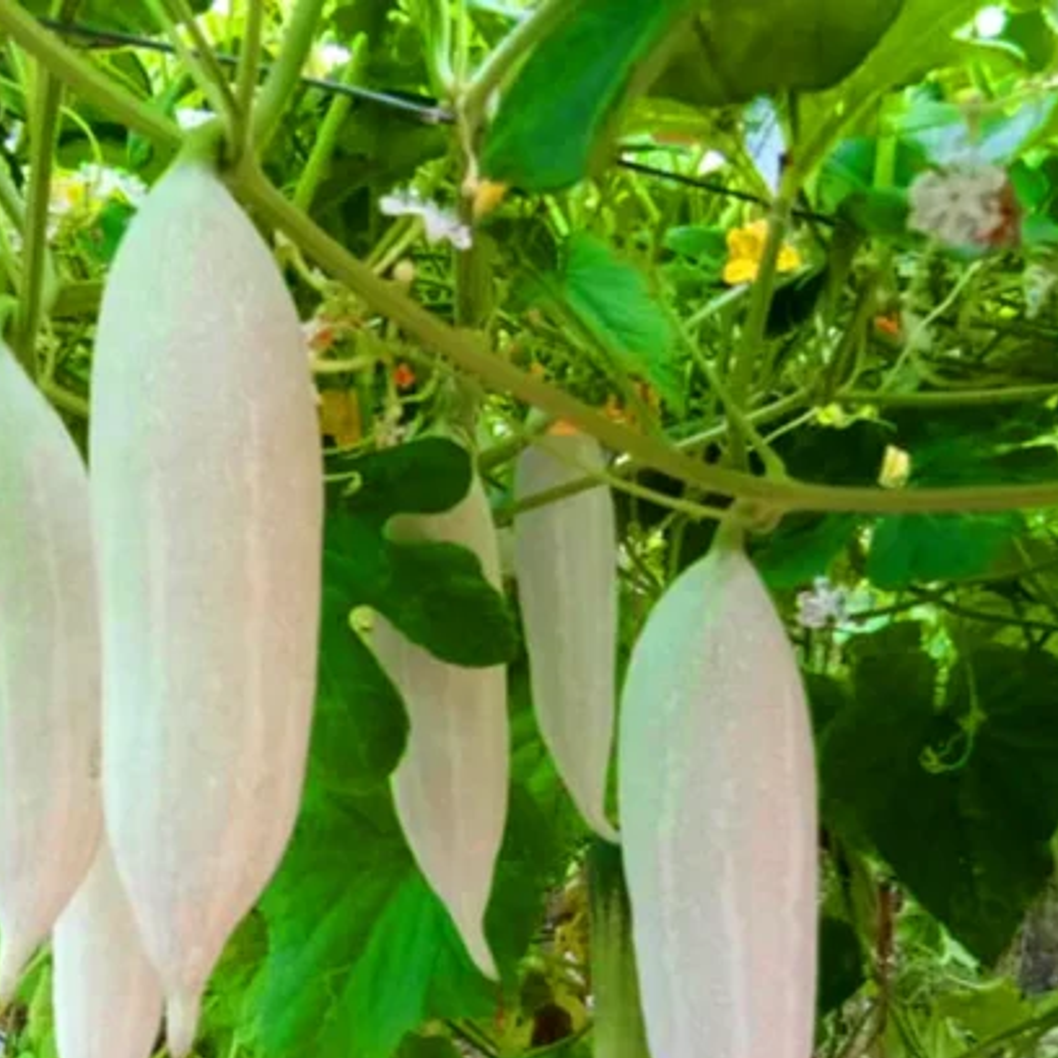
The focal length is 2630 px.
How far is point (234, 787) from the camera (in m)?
0.564
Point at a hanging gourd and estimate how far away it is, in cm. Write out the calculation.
Pixel: (200, 574)
Edges: (177, 1056), (200, 162)
Apparent span = √((200 - 177)² + (1056 - 162)²) = 894 px
Real span ≈ 19.2 cm
Distance = focal length × real span / apparent span = 2630 × 19.2 / 894 = 56.5 cm
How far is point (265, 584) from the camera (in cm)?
56.6
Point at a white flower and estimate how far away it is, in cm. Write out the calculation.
Pixel: (429, 216)
Edges: (385, 195), (473, 242)
Apparent span = √((473 - 385)² + (242 - 195)²) = 100 px
Real span ≈ 2.8 cm
Distance = focal length × real span / apparent span = 2630 × 2.8 / 100 = 73.6 cm
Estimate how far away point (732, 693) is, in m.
0.628
